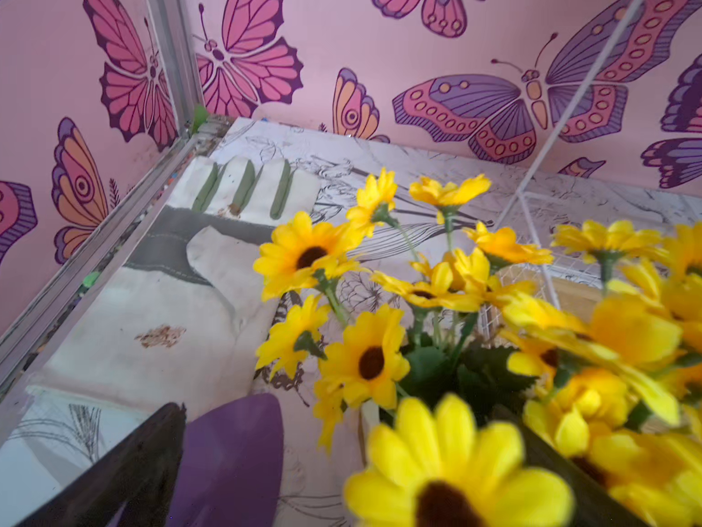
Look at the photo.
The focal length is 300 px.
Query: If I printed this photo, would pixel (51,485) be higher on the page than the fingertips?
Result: no
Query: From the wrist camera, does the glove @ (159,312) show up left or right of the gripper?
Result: left
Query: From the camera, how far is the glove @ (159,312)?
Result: 0.225m
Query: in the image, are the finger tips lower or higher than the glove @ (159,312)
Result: lower
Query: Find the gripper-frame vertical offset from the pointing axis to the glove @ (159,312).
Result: 0.053m down
